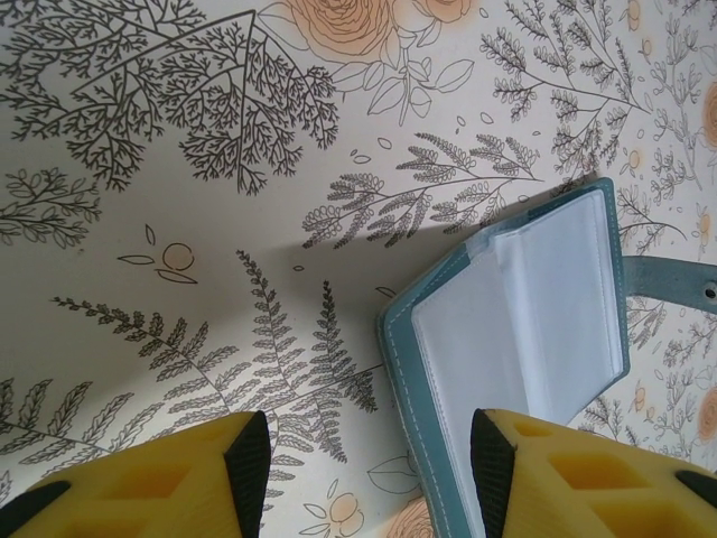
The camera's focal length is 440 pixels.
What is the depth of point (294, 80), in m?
0.123
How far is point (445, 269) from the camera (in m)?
0.139
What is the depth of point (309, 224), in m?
0.130
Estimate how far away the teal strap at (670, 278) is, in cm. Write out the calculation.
Physical span ≈ 1.9 cm
Edge pixels: (667, 300), (673, 259)
Span in the image = sqrt((673 - 667)^2 + (300 - 259)^2) = 41 px
Distance = focal length * physical span / span in the image = 440 * 1.9 / 41 = 20.4 cm
